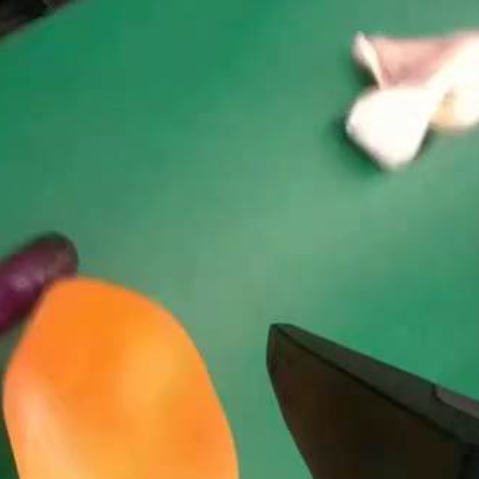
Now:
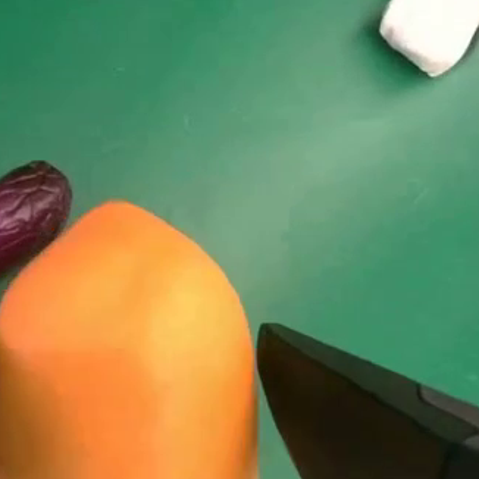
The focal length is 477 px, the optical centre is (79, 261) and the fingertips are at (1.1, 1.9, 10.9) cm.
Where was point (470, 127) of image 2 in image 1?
[420, 213]
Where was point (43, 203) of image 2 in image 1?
[55, 270]
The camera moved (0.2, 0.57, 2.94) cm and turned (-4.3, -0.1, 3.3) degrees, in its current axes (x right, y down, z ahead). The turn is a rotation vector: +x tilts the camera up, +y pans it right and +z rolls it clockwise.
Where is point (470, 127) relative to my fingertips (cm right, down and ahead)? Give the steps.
Match in image 1: (420, 213)
Lens distortion: small
Without the rotation = (420, 213) rotated by (4.3, 0.1, -3.3) degrees = (421, 156)
Disparity in x = 421 − 470 = -49 px
Pixels from centre = 421 − 79 = 342 px
Depth = (focal length × move right − pixels from centre × move ahead) / disparity = (477 × 0.2 − 342 × 2.94) / (-49) = (95.4 − 1005.48) / (-49) = -910.08 / (-49) = 18.6 cm
Right of the camera ≈ 15.5 cm
Down from the camera ≈ -5.3 cm
Offset = (right, down, depth) − fingertips = (15.5, -5.3, 18.6) − (1.1, 1.9, 10.9) = (14.4, -7.2, 7.7) cm
Between the fingers? no
